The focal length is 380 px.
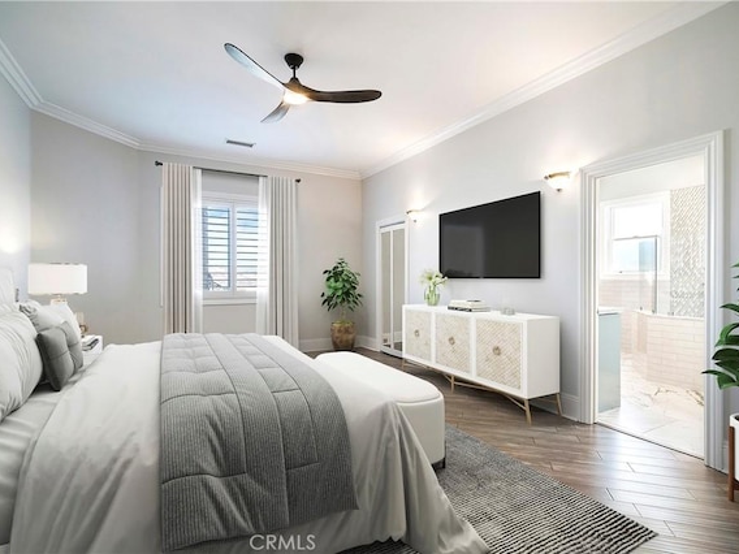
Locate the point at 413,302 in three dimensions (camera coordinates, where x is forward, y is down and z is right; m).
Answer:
(5.05, 0.33, 0.58)

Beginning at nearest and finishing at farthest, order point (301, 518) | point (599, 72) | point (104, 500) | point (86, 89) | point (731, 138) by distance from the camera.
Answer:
point (104, 500)
point (301, 518)
point (731, 138)
point (599, 72)
point (86, 89)

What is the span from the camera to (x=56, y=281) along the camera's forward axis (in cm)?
313

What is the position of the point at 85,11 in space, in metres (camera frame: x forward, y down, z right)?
(2.44, -1.69, -1.80)

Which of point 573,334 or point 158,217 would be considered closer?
point 573,334

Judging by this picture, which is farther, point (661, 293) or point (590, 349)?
point (661, 293)

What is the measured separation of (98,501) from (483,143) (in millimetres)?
3978

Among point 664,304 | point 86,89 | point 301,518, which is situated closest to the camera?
point 301,518

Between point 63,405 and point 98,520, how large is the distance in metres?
0.55

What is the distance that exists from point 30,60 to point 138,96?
770mm

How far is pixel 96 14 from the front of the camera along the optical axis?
8.13ft

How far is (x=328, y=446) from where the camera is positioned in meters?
1.44

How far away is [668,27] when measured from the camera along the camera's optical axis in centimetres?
247

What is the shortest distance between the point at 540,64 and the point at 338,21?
1.62 m

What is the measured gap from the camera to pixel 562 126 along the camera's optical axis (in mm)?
3180

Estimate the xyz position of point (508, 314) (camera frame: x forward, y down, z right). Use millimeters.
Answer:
(3310, 321, 1201)

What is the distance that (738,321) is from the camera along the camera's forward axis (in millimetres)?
2179

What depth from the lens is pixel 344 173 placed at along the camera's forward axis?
20.4ft

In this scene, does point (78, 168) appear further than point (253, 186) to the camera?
No

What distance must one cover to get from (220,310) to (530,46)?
184 inches

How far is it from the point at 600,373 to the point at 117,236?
528cm

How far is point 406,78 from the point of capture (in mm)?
3260

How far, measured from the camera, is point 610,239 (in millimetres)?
5561
